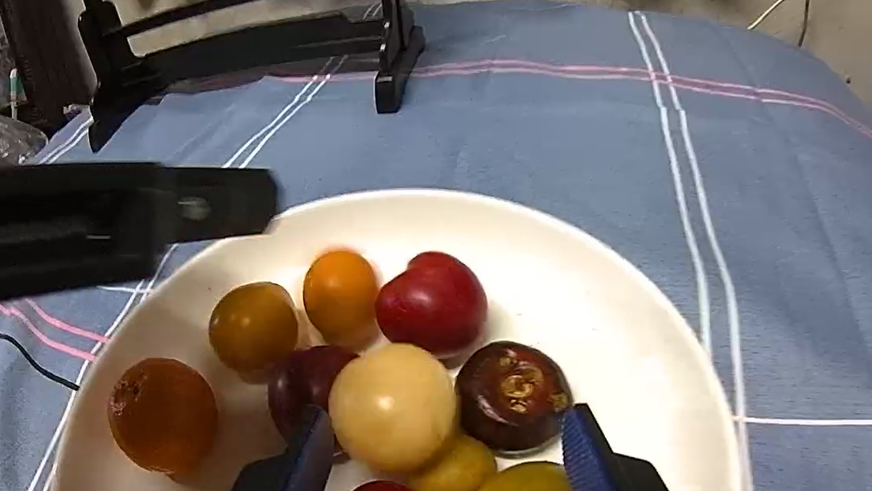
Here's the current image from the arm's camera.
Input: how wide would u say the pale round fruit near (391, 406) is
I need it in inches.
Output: ~1.6 inches
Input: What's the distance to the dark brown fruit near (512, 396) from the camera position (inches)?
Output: ~6.5 inches
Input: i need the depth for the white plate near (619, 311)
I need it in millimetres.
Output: ~186 millimetres
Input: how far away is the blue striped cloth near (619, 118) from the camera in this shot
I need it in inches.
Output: ~12.2 inches
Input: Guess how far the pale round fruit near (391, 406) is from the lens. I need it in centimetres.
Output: ~14.2 centimetres
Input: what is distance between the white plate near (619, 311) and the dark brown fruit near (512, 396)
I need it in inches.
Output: ~2.2 inches
